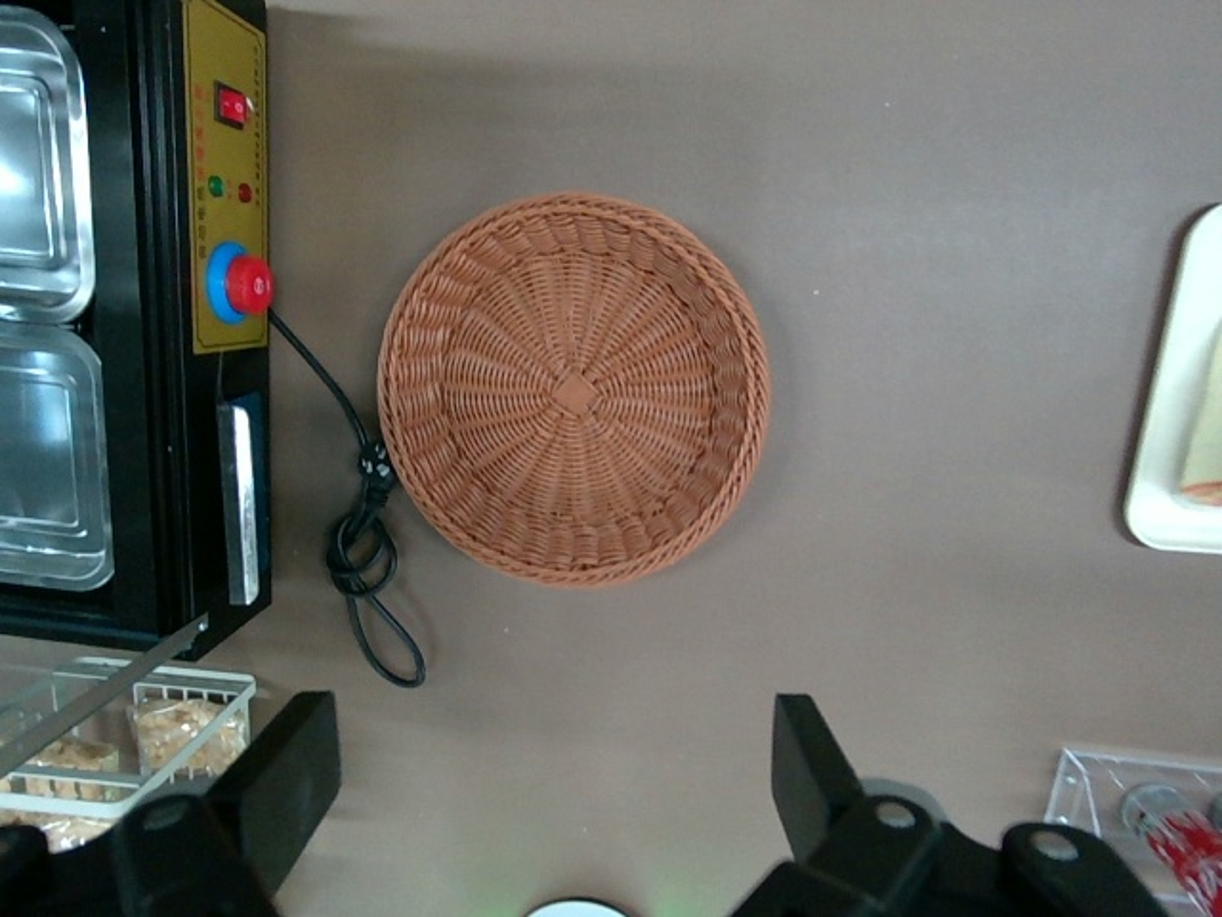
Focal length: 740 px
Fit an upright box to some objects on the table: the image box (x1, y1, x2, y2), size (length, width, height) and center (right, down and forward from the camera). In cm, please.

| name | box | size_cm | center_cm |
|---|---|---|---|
| round wicker basket | [378, 193, 769, 586] | [28.3, 28.2, 5.9] | [-2.9, -4.8, 57.7] |

